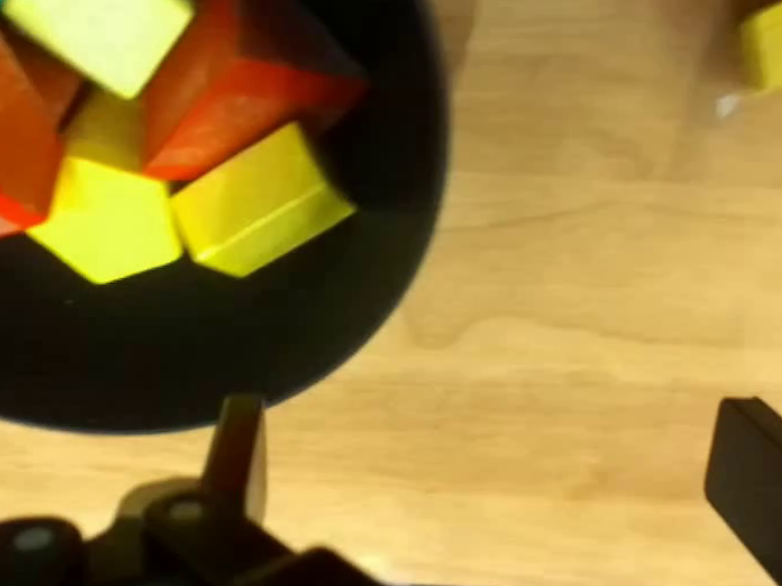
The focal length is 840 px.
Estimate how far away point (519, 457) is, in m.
0.33
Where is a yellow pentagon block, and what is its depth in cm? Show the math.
Pixel: (265, 203)
Endpoints: (187, 247), (321, 168)
Size in the image = sqrt((321 - 187)^2 + (247 - 168)^2) = 156 px
Physical size: about 3.9 cm
Distance = focal length * physical size / size in the image = 840 * 3.9 / 156 = 21.0 cm
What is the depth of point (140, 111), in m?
0.20
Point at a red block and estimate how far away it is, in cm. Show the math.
Pixel: (254, 72)
Endpoints: (147, 173), (306, 10)
Size in the image = sqrt((306 - 147)^2 + (173 - 10)^2) = 228 px
Physical size: about 5.3 cm
Distance = focal length * physical size / size in the image = 840 * 5.3 / 228 = 19.5 cm
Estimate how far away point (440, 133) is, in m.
0.16
